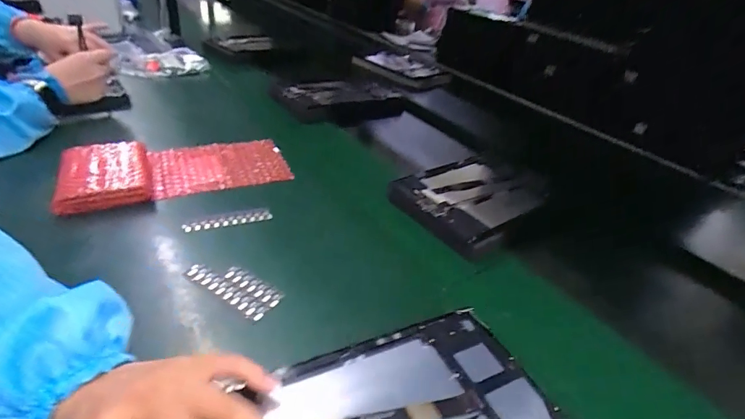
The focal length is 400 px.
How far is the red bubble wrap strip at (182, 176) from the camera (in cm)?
53.7
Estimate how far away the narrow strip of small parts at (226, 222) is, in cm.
47.3
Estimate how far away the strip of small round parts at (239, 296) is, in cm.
39.2
